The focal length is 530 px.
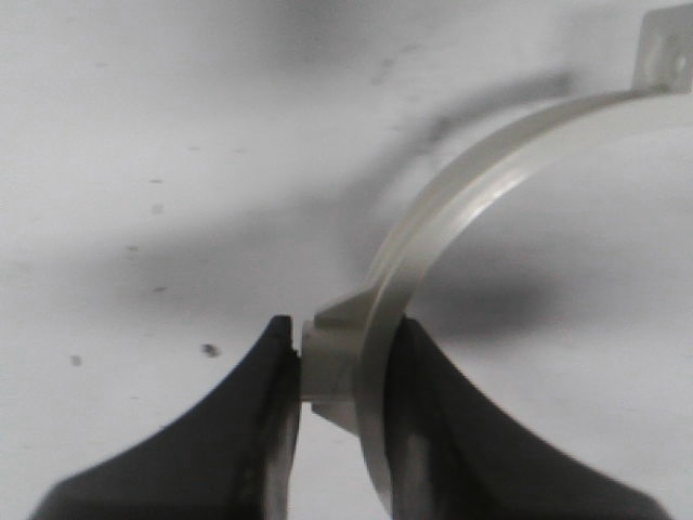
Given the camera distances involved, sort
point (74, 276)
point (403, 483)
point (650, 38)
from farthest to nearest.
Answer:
point (74, 276), point (650, 38), point (403, 483)

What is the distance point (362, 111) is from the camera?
0.138 m

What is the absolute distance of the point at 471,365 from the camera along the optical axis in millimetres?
163

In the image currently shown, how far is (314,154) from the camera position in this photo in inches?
5.53

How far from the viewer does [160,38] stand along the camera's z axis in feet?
0.425

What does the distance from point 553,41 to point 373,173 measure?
0.184ft

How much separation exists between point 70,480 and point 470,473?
47 mm

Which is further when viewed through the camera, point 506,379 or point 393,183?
point 506,379

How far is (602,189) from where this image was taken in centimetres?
14.8

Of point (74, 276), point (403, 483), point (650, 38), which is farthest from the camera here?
point (74, 276)

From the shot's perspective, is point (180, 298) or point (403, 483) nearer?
point (403, 483)

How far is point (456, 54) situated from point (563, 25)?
27mm

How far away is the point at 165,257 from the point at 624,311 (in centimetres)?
13.5

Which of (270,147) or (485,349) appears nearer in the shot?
(270,147)

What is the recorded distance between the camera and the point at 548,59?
0.136m

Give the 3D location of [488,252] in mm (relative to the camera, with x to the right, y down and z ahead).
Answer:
(40, 5, 152)

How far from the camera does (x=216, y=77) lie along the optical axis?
0.133 m

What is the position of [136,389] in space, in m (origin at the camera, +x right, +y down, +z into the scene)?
(-0.063, 0.046, 0.159)

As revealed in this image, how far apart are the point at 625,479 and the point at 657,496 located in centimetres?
1.6

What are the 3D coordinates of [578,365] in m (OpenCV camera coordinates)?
(0.071, 0.040, 0.165)

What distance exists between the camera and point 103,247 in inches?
5.71

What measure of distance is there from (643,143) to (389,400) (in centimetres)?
9.7

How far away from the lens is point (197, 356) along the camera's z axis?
157mm
